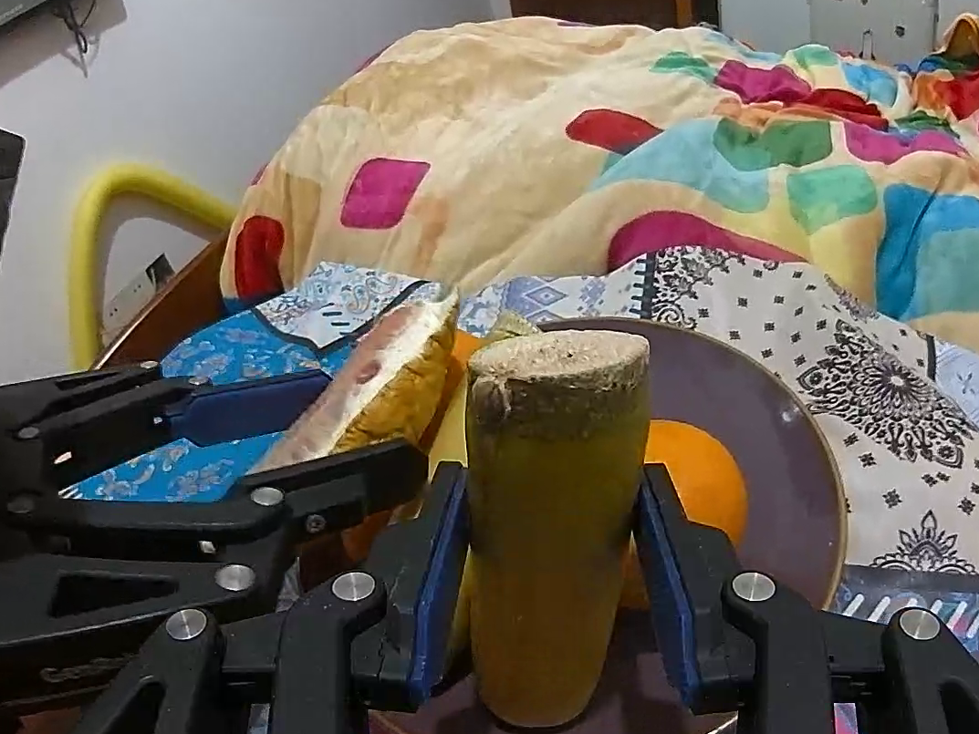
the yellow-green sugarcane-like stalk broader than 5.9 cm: No.
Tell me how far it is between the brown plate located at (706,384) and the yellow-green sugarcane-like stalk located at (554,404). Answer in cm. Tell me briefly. That's roughly 15.1 cm.
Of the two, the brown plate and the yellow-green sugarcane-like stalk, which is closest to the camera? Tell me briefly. Pretty sure it's the yellow-green sugarcane-like stalk.
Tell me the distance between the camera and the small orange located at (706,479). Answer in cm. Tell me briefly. 14.8 cm or so.
